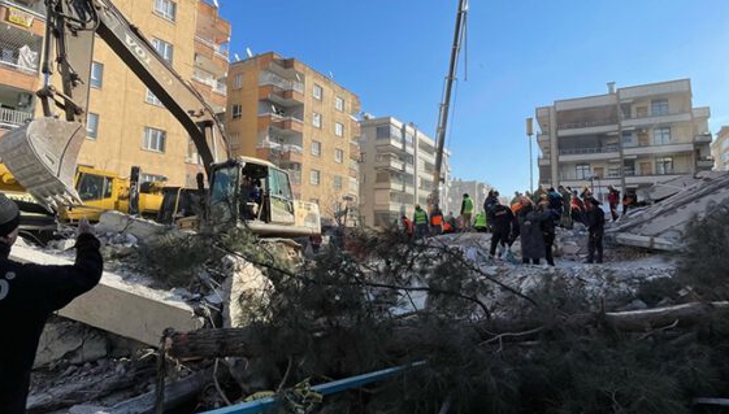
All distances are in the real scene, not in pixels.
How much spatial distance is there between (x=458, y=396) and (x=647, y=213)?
448 inches

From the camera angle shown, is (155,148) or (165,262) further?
(155,148)

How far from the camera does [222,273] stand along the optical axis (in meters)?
5.58

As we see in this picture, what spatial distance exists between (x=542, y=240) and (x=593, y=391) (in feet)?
23.2

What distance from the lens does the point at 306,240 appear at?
1087cm

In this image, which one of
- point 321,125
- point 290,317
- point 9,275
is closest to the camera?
point 9,275

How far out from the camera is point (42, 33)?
20.0 m

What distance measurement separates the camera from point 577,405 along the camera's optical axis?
8.41 ft

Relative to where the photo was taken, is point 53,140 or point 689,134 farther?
point 689,134

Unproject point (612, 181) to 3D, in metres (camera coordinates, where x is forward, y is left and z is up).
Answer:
(46.90, -22.80, 2.45)

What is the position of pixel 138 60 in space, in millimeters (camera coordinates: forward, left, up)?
(9035, 4293, 2781)

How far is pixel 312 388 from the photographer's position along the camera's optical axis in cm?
240

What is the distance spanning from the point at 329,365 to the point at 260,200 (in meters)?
6.83

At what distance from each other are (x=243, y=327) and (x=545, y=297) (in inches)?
89.1

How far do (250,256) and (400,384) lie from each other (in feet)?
6.29

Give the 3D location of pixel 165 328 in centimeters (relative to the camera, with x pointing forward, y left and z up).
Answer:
(422, 172, -105)

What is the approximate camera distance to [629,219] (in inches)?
484

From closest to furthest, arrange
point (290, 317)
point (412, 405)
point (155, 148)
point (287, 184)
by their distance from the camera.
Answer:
1. point (412, 405)
2. point (290, 317)
3. point (287, 184)
4. point (155, 148)

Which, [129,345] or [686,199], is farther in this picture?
[686,199]

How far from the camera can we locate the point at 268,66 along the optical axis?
3711 centimetres

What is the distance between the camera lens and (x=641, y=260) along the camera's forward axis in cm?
1014

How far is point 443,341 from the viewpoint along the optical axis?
2872mm

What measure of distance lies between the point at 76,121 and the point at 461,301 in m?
6.92
